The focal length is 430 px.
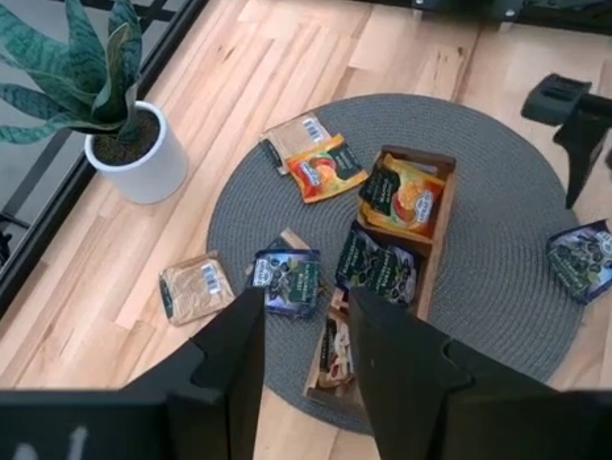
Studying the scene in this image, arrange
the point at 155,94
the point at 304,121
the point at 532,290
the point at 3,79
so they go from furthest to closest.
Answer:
the point at 3,79 > the point at 155,94 > the point at 304,121 > the point at 532,290

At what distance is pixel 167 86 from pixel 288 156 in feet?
0.72

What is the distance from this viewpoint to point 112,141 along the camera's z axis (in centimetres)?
44.5

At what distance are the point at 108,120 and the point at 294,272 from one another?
0.23m

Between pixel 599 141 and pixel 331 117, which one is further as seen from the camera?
pixel 331 117

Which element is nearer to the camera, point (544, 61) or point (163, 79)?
point (544, 61)

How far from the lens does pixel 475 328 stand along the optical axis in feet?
1.31

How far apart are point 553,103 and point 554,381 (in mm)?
228

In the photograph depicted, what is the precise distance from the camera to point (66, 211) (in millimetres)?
496

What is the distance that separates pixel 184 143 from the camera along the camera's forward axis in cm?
52.7

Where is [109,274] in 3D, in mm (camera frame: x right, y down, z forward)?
(-221, 50, 460)

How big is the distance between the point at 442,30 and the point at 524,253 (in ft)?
1.01

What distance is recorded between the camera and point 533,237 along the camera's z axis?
430mm

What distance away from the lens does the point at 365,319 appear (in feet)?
0.30

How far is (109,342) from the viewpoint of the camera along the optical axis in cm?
42.8

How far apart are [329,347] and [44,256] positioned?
1.175 ft

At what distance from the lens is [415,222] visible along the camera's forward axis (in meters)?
0.41

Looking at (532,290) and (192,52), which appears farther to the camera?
(192,52)

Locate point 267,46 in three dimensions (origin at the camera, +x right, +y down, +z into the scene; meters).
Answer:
(-0.053, -0.250, 0.580)

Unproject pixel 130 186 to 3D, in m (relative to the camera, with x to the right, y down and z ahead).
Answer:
(-0.194, -0.048, 0.456)

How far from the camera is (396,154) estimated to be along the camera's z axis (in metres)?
0.41

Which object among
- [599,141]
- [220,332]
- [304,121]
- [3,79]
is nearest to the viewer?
[220,332]
